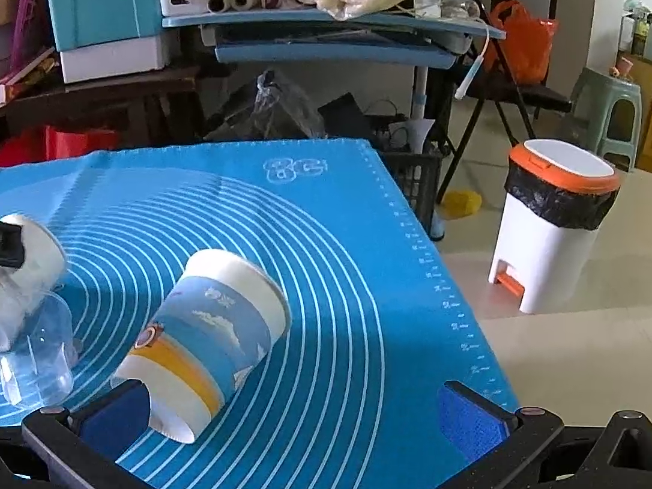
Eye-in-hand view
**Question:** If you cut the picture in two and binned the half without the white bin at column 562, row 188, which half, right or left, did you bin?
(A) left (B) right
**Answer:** (A) left

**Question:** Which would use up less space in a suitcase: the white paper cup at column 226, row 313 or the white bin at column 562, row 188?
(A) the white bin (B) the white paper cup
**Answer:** (B) the white paper cup

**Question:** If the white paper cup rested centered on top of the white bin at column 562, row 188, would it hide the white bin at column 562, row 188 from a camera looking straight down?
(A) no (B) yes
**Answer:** (A) no

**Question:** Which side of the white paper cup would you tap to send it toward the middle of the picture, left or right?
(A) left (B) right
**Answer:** (A) left

